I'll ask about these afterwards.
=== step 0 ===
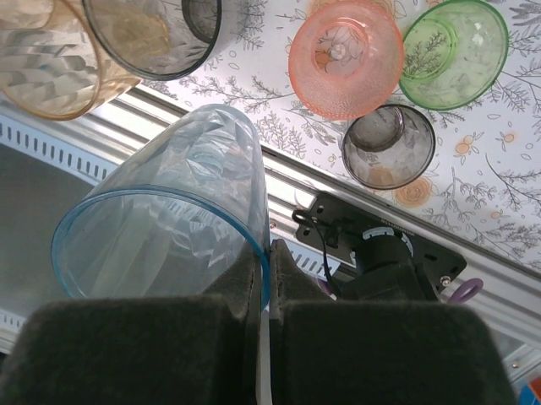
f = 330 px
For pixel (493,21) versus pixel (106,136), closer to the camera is pixel (493,21).
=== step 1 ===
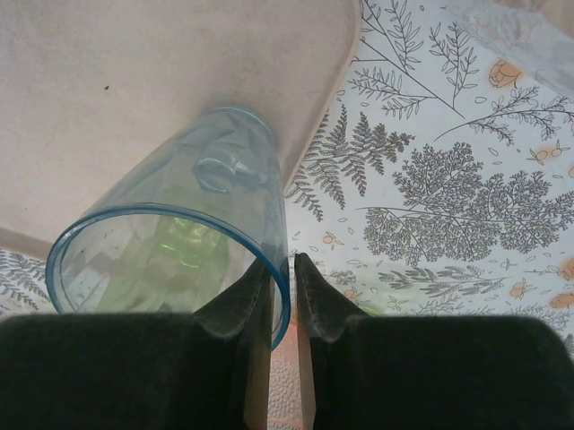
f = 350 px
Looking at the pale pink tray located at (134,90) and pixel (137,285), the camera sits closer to pixel (137,285).
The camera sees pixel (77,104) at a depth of 224 millimeters.
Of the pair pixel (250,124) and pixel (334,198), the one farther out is pixel (334,198).
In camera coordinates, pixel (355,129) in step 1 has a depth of 231 millimeters.
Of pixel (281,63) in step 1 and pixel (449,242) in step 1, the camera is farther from pixel (449,242) in step 1.
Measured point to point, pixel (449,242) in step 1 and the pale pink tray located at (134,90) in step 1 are 252 millimeters apart.
